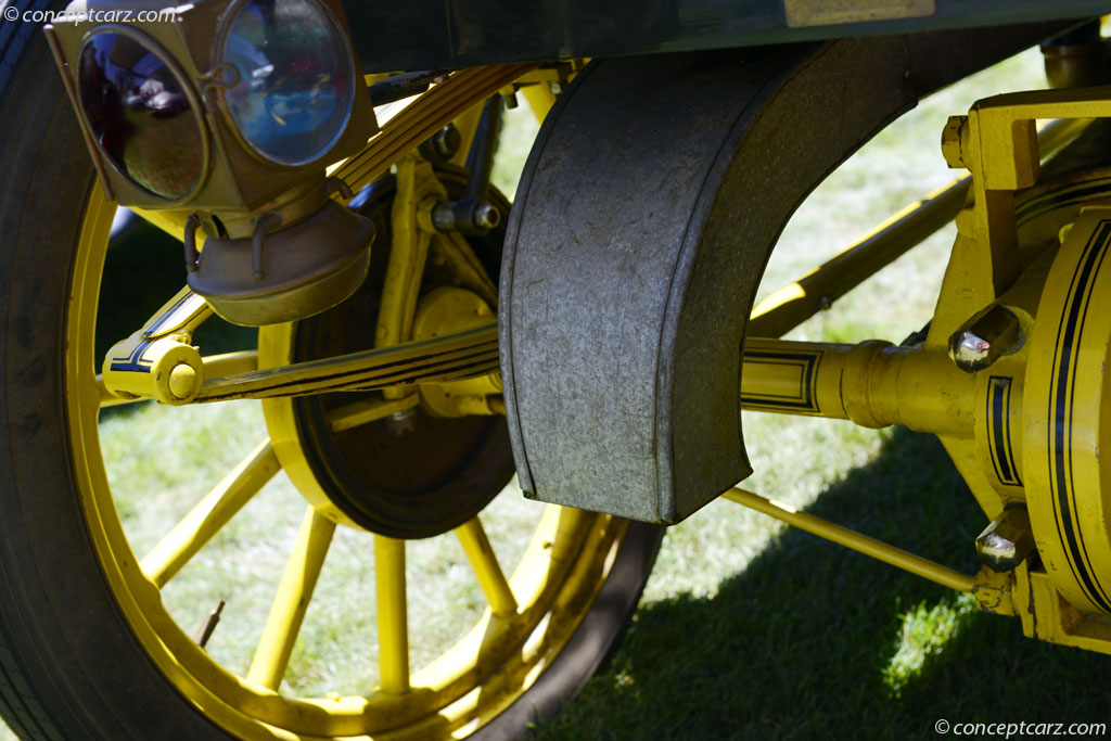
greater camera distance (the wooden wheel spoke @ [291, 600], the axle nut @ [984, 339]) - The wooden wheel spoke
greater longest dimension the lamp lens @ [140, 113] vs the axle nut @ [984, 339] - The lamp lens
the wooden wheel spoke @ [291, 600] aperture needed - 0.04 m
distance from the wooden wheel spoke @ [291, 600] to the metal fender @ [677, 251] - 0.81 m
